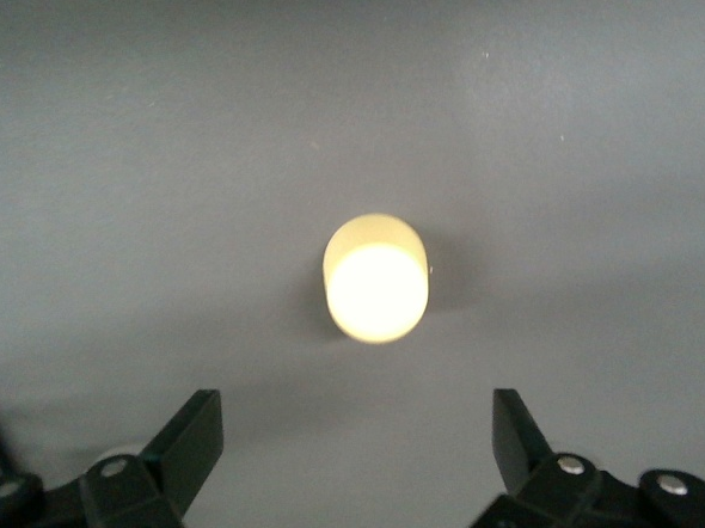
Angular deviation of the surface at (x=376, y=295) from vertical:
88 deg
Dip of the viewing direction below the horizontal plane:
79 deg
